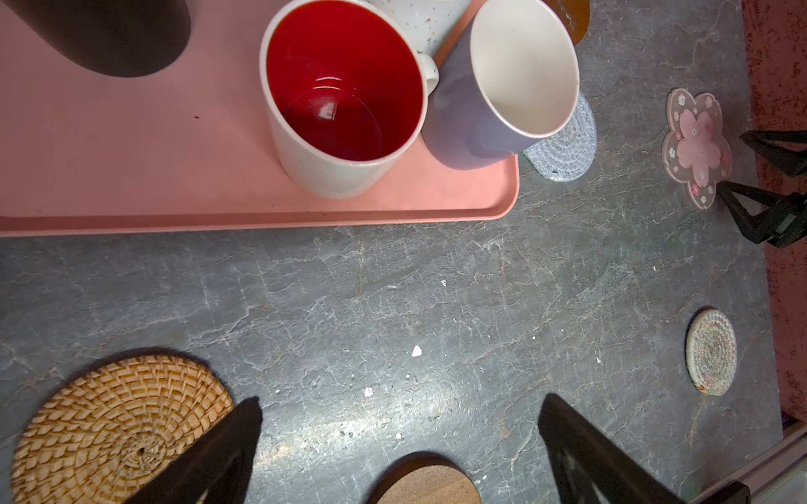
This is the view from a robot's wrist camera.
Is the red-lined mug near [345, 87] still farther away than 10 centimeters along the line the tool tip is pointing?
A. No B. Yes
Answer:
B.
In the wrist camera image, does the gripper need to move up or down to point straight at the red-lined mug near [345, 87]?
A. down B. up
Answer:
B.
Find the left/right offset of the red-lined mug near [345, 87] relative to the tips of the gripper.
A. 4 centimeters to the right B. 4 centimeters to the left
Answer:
B.
